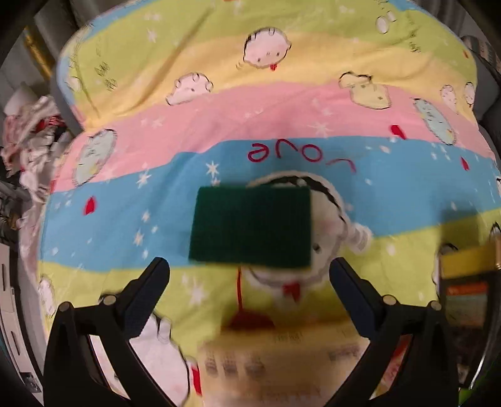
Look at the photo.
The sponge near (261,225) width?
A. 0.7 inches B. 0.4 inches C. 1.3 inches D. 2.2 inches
D
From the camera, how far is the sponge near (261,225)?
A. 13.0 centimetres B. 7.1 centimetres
A
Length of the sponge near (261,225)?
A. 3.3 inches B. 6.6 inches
A
